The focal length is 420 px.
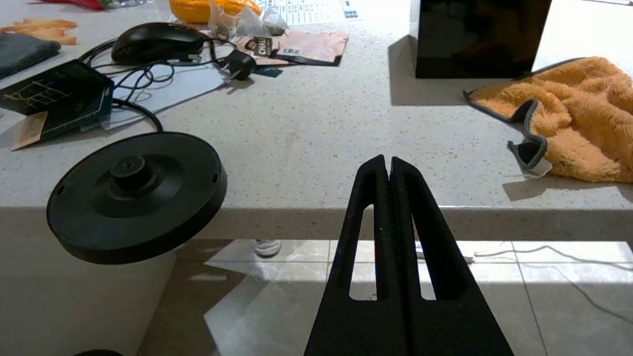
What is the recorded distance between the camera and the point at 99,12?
0.72 meters

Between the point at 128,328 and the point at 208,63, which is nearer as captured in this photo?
the point at 208,63

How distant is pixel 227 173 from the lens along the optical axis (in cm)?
36.9

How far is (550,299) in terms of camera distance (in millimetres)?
1171

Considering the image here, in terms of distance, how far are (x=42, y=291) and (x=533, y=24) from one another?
1.02 meters

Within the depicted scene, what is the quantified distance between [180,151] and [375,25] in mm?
382

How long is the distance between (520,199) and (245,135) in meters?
0.26

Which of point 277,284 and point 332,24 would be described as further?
point 277,284

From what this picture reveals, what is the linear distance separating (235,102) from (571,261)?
124.3 cm

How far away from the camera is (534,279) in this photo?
1221mm

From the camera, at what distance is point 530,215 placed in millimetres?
316

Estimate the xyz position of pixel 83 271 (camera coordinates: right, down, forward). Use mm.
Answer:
(-555, 226, 1029)

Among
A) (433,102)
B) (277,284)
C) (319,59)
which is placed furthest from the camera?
(277,284)

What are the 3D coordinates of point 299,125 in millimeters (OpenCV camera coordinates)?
(-16, -53, 424)

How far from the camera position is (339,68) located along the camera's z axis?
519 millimetres

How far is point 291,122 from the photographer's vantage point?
42.9cm

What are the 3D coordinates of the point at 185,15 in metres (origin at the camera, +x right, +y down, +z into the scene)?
(-0.193, -0.240, 0.639)

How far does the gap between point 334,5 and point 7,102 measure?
18.56 inches

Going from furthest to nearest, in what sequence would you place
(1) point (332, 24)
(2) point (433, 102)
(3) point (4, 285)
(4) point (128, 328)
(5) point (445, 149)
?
(4) point (128, 328), (3) point (4, 285), (1) point (332, 24), (2) point (433, 102), (5) point (445, 149)

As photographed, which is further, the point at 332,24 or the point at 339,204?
the point at 332,24

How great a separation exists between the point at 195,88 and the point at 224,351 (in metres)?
0.95

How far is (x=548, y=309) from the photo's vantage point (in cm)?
115.1

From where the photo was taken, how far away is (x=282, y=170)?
0.37 m
